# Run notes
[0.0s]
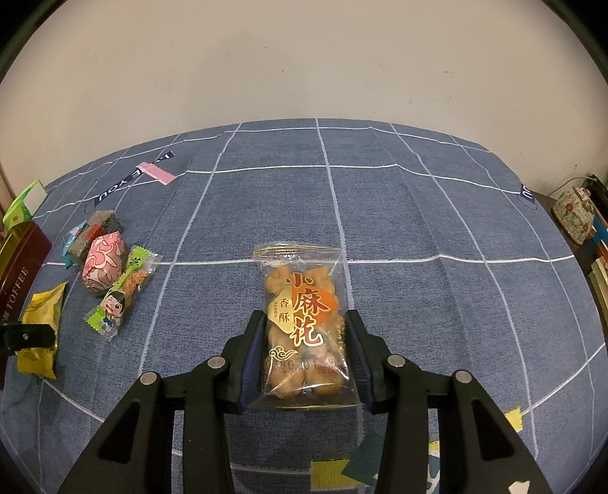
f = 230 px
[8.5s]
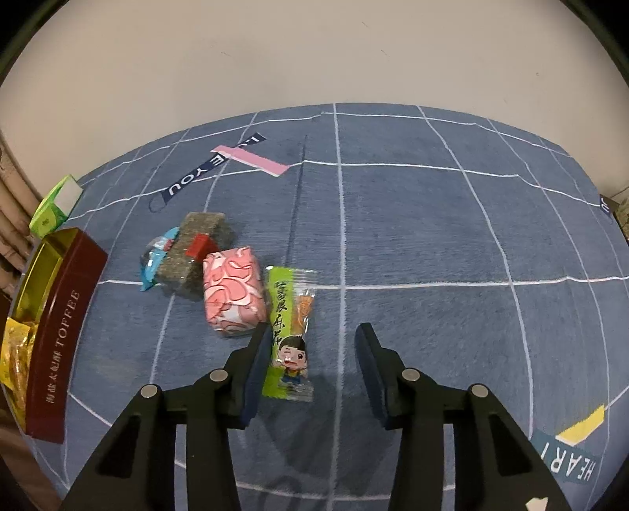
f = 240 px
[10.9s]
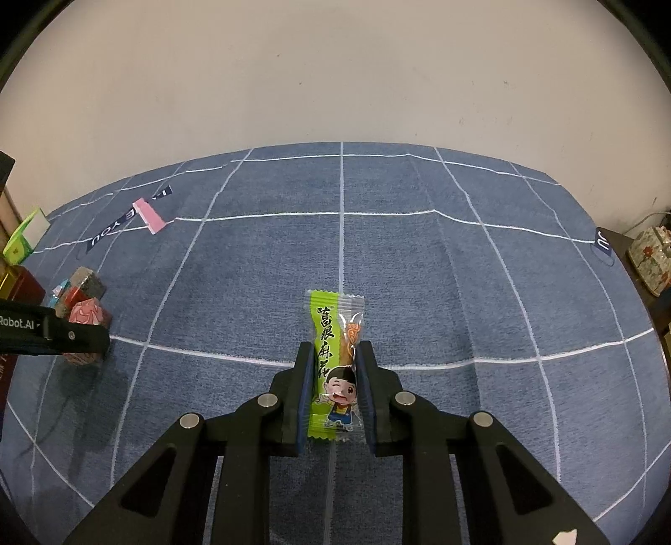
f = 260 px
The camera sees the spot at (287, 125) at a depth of 29.7 centimetres.
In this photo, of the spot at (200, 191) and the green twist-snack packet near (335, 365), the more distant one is the spot at (200, 191).
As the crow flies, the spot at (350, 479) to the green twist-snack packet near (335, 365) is 5.4 centimetres.
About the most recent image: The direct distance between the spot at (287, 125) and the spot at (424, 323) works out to 30.7 centimetres.
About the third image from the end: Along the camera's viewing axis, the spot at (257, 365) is 8.7 centimetres out.
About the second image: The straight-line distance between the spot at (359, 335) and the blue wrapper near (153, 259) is 14.4 centimetres.
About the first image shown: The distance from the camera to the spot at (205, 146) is 28.5 centimetres.
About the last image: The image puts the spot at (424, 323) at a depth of 13.9 centimetres.
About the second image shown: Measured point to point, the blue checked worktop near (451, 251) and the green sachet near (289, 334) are 12.3 centimetres apart.
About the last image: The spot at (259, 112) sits 28.2 centimetres from the camera.
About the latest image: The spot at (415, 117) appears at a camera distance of 27.6 centimetres.
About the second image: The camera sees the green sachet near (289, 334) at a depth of 12.0 centimetres.
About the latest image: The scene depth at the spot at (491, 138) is 27.6 centimetres.
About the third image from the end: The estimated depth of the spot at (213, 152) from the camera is 26.9 centimetres.
